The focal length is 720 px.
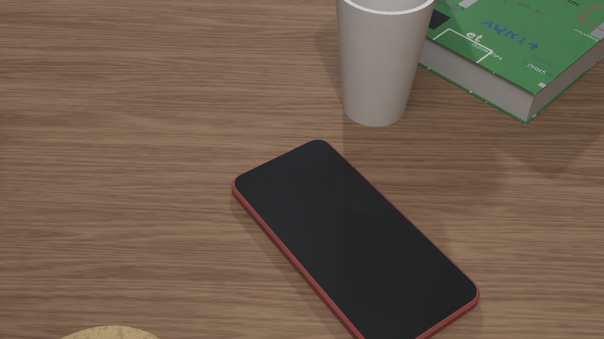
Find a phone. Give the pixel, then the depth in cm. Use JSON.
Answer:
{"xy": [354, 245], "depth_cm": 42.3}

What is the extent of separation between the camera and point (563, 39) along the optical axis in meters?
0.533

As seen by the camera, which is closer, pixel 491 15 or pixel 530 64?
pixel 530 64

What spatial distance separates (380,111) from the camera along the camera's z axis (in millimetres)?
495

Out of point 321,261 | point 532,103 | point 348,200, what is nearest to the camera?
point 321,261

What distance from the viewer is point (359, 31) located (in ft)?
1.462

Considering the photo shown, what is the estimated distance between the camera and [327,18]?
59.9 centimetres

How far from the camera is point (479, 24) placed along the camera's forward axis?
54.5 centimetres

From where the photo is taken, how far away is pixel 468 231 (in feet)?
1.449

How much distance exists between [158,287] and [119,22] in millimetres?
271

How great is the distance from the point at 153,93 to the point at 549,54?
290 mm

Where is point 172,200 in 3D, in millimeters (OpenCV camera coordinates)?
(-82, 20, 458)

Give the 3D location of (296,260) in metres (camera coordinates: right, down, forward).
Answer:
(-0.003, 0.053, 0.416)

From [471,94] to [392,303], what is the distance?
7.99 inches

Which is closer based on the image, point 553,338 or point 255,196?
point 553,338

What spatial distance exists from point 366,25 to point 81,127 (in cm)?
21.3

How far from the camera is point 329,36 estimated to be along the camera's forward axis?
0.581 metres

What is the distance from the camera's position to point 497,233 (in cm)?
44.1
